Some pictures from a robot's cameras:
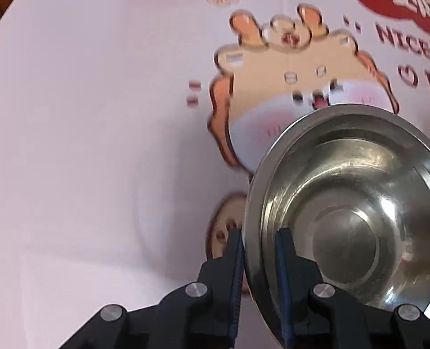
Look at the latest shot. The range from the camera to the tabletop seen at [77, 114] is 7.9 in.
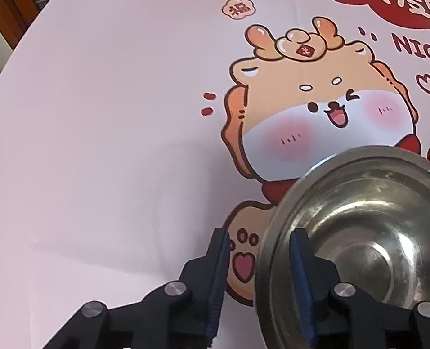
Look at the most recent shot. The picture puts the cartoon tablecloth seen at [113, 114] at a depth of 8.4 in.
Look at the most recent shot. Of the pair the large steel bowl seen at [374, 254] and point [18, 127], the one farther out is point [18, 127].
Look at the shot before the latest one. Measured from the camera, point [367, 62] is 9.0 in away.
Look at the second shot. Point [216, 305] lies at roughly 3.2 in from the camera.
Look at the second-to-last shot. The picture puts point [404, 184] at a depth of 6.1 in.
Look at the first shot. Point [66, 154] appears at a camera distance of 7.5 in.
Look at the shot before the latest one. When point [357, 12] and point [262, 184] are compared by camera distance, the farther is point [357, 12].
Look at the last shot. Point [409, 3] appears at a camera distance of 10.6 in.
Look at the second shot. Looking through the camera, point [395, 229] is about 6.1 in away.
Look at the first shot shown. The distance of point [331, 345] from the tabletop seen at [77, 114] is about 8.7 in.
